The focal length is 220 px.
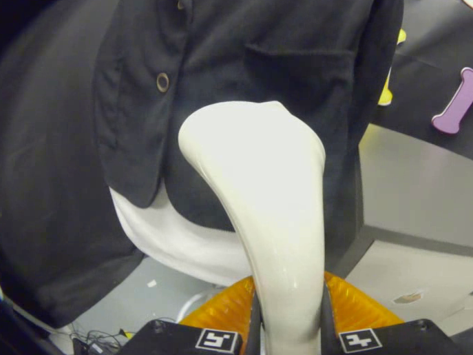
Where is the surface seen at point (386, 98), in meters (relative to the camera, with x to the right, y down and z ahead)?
(0.426, -0.285, 0.510)

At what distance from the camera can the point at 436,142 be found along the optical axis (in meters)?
0.511

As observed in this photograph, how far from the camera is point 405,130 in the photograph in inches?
21.44

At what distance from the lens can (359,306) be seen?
7.2cm

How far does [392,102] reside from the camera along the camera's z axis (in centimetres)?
51.1

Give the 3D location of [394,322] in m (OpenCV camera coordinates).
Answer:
(0.057, 0.067, 0.051)

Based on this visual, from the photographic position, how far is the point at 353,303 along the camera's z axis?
0.248 feet

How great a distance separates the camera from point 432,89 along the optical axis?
0.424 metres

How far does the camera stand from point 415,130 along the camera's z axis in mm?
528

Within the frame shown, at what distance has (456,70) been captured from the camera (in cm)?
33.4

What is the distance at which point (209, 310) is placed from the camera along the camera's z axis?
84 millimetres
